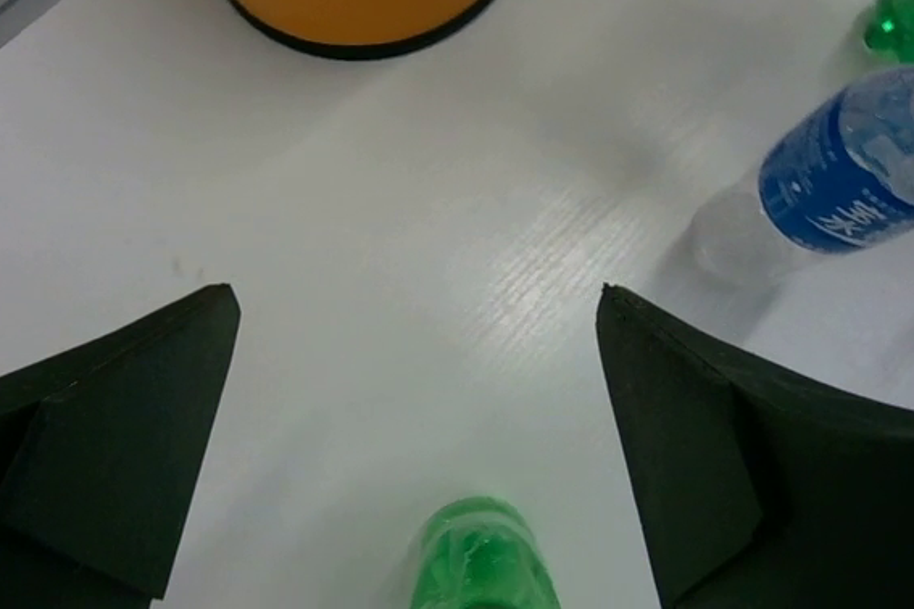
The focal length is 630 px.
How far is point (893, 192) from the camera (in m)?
0.233
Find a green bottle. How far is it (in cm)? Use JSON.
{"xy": [482, 559], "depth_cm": 24.5}
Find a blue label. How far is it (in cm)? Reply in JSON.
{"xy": [822, 198], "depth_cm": 26.1}
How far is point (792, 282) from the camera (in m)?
0.383
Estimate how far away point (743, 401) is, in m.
0.079
